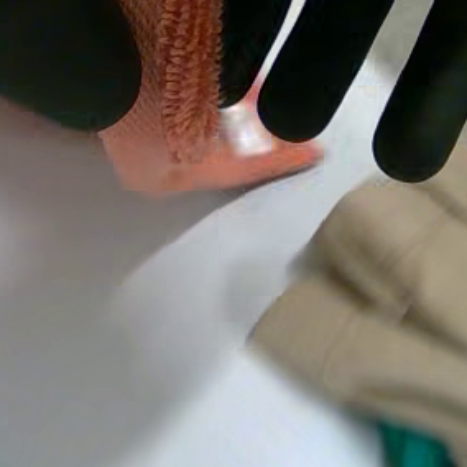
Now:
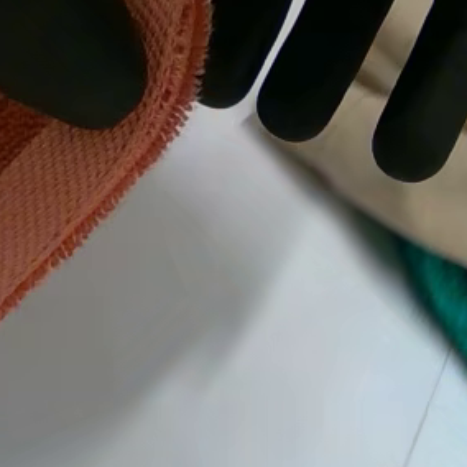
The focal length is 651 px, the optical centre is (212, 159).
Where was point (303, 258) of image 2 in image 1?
[293, 457]
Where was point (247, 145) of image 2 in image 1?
[243, 345]
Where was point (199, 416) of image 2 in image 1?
out of view
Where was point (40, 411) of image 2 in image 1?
out of view
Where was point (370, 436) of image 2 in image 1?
out of view
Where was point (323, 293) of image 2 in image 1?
out of view
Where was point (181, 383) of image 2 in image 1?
out of view
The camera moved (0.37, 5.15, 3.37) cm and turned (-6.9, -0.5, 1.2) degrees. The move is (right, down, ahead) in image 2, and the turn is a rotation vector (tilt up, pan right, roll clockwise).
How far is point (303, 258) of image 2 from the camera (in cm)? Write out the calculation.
In image 1: (293, 457)
Lens distortion: small
Corrected for the turn = (293, 457) rotated by (6.9, 0.5, -1.2) degrees = (300, 365)
Shift in y = 365 − 258 = 107 px
Pixels from centre = 365 − 159 = 206 px
Depth = (focal length × move down − pixels from centre × move ahead) / shift = (651 × 5.15 − 206 × 3.37) / 107 = (3352.65 − 694.22) / 107 = 2658.43 / 107 = 24.8 cm
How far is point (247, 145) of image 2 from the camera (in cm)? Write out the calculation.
In image 1: (243, 345)
Lens distortion: small
Corrected for the turn = (243, 345) rotated by (6.9, 0.5, -1.2) degrees = (251, 262)
Shift in y = 262 − 145 = 117 px
Pixels from centre = 262 − 159 = 103 px
Depth = (focal length × move down − pixels from centre × move ahead) / shift = (651 × 5.15 − 103 × 3.37) / 117 = (3352.65 − 347.11) / 117 = 3005.54 / 117 = 25.7 cm
